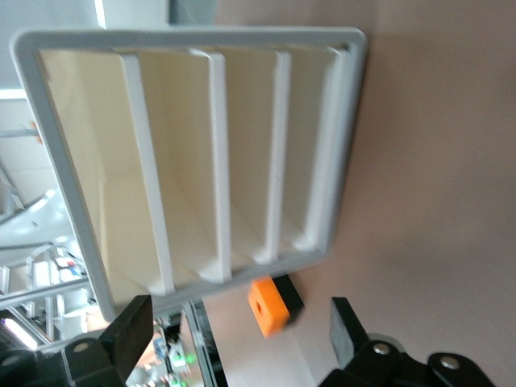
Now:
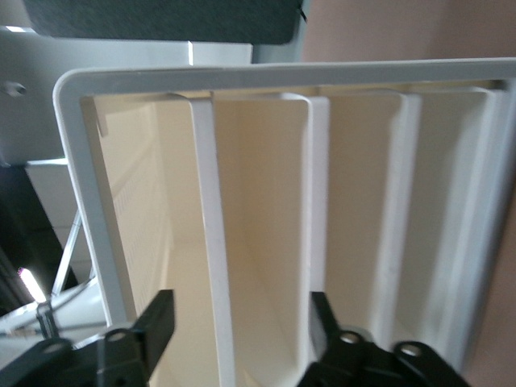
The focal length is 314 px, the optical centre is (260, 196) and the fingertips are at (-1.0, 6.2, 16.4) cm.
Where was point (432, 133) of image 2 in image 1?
[306, 80]
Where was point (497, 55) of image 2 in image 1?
[349, 22]
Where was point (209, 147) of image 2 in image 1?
[138, 89]
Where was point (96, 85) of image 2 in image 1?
[46, 42]
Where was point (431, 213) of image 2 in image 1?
[308, 138]
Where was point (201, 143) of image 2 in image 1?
[132, 86]
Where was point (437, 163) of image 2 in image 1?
[310, 102]
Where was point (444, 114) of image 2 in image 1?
[313, 66]
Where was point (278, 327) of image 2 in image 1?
[203, 234]
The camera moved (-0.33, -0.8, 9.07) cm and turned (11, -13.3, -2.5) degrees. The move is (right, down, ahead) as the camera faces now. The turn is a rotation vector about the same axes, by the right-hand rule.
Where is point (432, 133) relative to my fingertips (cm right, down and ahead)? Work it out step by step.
Match in image 1: (306, 80)
Lens distortion: small
Corrected for the turn = (306, 80) rotated by (-11, 13.3, 2.5) degrees = (384, 144)
Shift in x = 384 − 432 = -48 px
Pixels from centre = 384 − 260 = 124 px
Depth = (focal length × move right − pixels from centre × move ahead) / shift = (314 × (-0.33) − 124 × 9.07) / (-48) = (-103.62 − 1124.68) / (-48) = -1228.3 / (-48) = 25.6 cm
Right of the camera ≈ 14.2 cm
Down from the camera ≈ -5.2 cm
Offset = (right, down, depth) − fingertips = (14.2, -5.2, 25.6) − (-1.0, 6.2, 16.4) = (15.2, -11.4, 9.2) cm
Between the fingers? no
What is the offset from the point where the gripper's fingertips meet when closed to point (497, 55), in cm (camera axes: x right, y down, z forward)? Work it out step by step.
Match in image 1: (349, 22)
Lens distortion: small
Corrected for the turn = (349, 22) rotated by (-11, 13.3, 2.5) degrees = (430, 87)
Shift in x = 430 − 497 = -67 px
Pixels from centre = 430 − 260 = 170 px
Depth = (focal length × move right − pixels from centre × move ahead) / shift = (314 × (-0.33) − 170 × 9.07) / (-67) = (-103.62 − 1541.9) / (-67) = -1645.52 / (-67) = 24.6 cm
Right of the camera ≈ 18.8 cm
Down from the camera ≈ -11.2 cm
Offset = (right, down, depth) − fingertips = (18.8, -11.2, 24.6) − (-1.0, 6.2, 16.4) = (19.8, -17.4, 8.2) cm
Between the fingers? no
